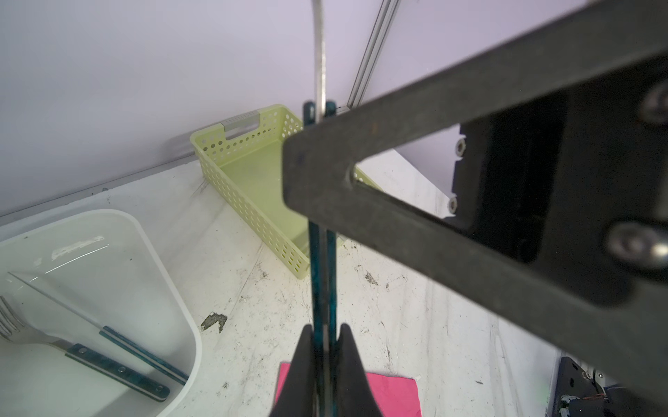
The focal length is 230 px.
- please estimate depth for the spot at pixel (256, 396)
- About 29.1 cm
- Looking at this photo, what's the depth of the spot at pixel (529, 400)?
- About 37.8 cm
- Estimate the distance from the camera to the spot at pixel (504, 14).
- About 45.7 cm
